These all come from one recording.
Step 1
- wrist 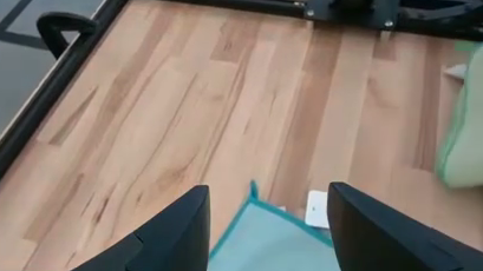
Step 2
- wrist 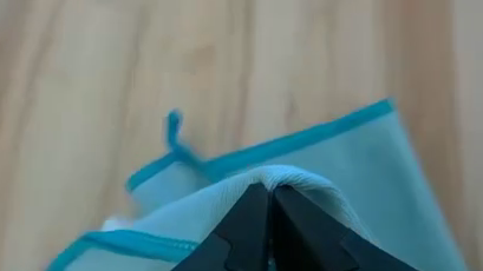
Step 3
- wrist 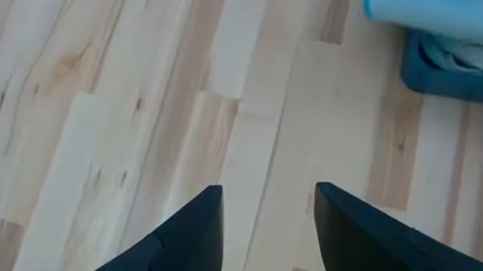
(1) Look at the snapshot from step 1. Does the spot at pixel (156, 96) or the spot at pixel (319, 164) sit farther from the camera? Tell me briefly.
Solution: The spot at pixel (156, 96) is the farther one.
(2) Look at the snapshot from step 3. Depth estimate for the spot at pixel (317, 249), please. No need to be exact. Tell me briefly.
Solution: Close to 354 mm.
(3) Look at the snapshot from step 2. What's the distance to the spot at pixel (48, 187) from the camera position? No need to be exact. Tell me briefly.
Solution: 215 mm from the camera.
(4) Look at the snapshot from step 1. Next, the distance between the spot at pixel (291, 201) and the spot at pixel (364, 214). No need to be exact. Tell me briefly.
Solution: Around 340 mm.
